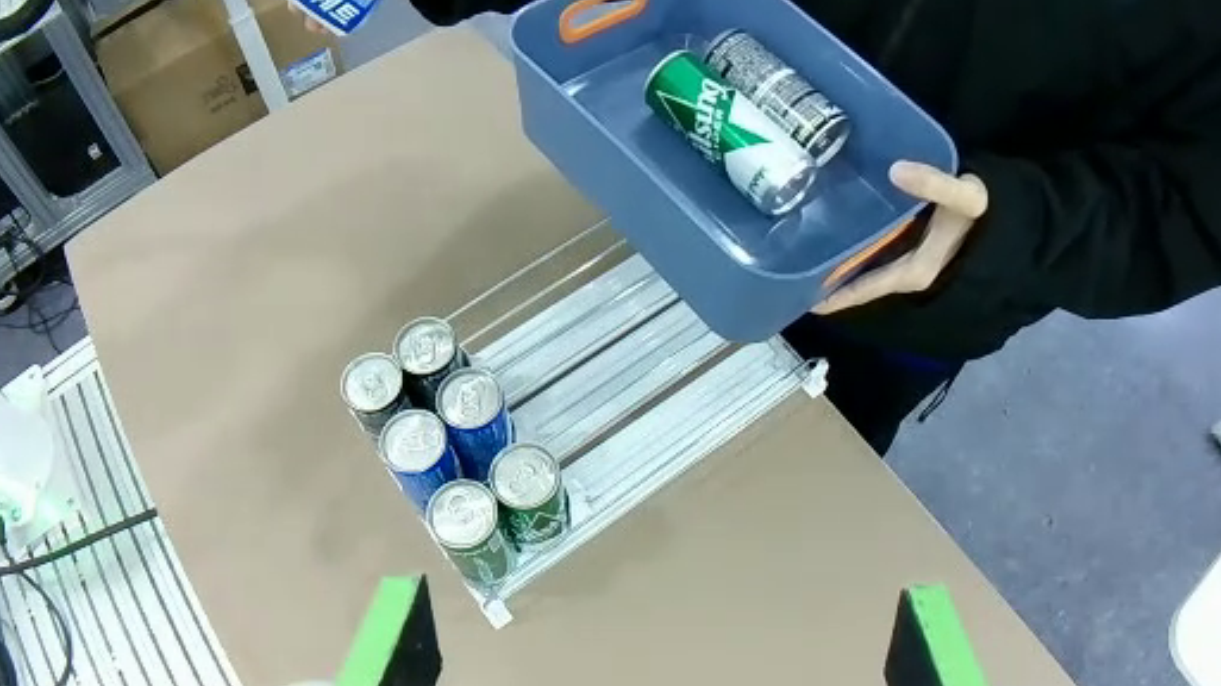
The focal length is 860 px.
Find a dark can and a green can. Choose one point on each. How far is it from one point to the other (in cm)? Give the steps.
Dark can: at (524, 475), depth ≈ 61.9 cm
Green can: at (715, 117), depth ≈ 57.0 cm
Offset in the image plane ≈ 28.4 cm
Depth offset = 61.9 - 57.0 = 4.9 cm
Distance = √(offset in the image plane² + depth offset²) = √(28.4² + 4.9²) = 28.8 cm
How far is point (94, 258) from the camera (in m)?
0.869
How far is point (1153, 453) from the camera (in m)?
1.782
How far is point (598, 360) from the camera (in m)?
0.816
